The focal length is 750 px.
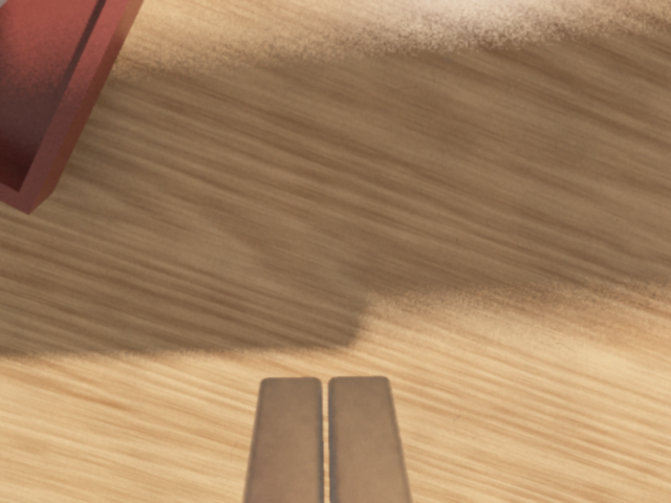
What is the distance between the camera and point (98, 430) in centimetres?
23.3

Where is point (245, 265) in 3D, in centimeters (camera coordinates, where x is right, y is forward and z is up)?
(-2.6, 21.5, -0.4)

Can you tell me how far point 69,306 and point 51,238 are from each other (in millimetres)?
21

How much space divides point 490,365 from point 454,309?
2.2 cm

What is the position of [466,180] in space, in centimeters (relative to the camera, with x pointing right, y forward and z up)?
(3.6, 20.8, 1.9)

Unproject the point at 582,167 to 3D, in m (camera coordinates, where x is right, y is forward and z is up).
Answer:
(0.067, 0.208, 0.023)

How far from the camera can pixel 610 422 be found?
0.238m

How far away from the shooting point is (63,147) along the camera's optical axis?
0.184 meters

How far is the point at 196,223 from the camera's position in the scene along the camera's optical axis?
21.0cm

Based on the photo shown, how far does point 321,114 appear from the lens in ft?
0.656

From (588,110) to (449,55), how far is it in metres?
0.041

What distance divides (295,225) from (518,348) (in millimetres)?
77

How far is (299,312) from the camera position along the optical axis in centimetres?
22.1

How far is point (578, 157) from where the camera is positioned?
207 millimetres

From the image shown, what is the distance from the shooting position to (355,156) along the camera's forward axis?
0.204 metres

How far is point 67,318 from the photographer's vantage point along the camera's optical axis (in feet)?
0.717

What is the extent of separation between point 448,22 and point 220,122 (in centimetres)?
6.4
